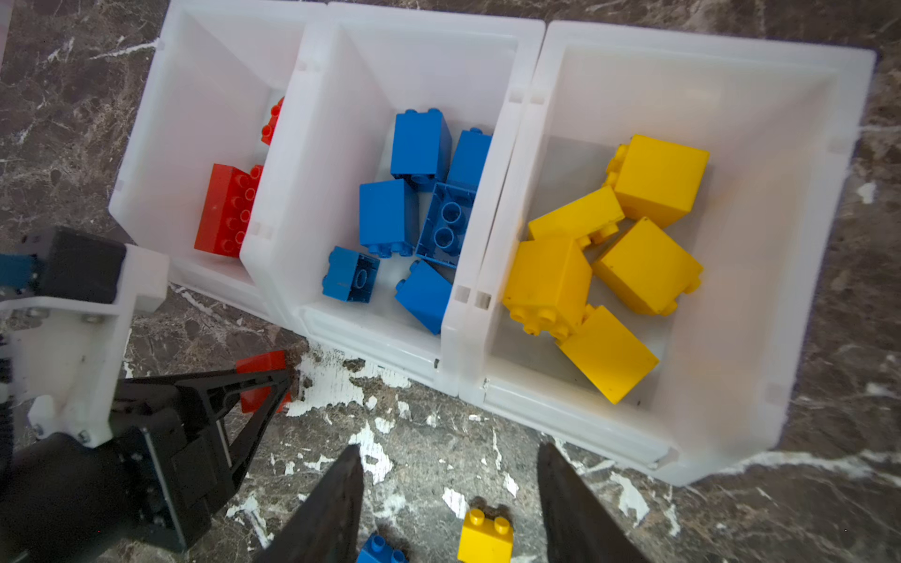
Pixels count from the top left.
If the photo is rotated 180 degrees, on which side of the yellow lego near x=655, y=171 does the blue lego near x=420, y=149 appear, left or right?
right

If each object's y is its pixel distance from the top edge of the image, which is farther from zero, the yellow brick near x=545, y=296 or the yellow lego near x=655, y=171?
the yellow brick

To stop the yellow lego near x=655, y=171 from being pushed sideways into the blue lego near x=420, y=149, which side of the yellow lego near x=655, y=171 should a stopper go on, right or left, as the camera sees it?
left

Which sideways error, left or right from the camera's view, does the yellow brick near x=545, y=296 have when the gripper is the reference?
right

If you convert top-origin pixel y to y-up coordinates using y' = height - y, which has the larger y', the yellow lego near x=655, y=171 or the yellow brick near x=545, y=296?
the yellow lego

